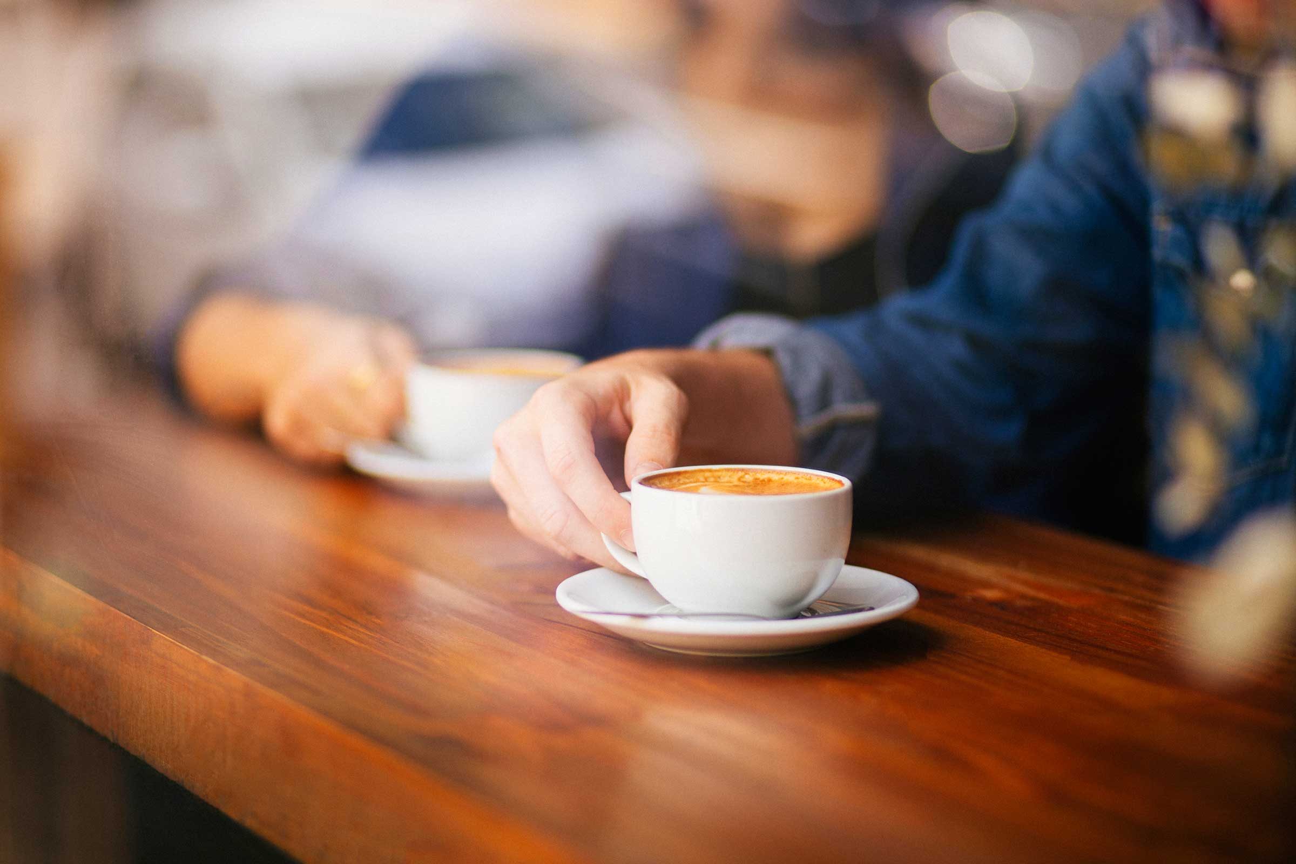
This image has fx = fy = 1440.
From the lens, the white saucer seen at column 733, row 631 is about 52 centimeters away.
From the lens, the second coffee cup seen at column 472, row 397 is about 83 centimeters away.
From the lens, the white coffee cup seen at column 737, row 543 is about 54 centimeters away.
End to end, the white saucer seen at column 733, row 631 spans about 13 centimeters.
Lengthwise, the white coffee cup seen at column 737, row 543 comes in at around 9 centimeters.
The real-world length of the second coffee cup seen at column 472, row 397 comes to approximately 11 centimeters.
